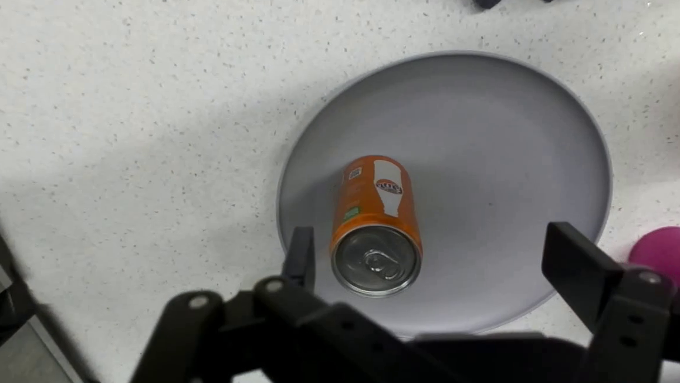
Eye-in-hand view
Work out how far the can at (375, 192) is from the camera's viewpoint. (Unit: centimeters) 27 cm
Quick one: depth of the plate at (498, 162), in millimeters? 334 mm
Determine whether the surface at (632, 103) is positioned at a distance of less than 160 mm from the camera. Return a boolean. false
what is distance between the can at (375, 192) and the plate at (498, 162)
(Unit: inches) 5 in
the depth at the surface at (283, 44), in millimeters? 300 mm
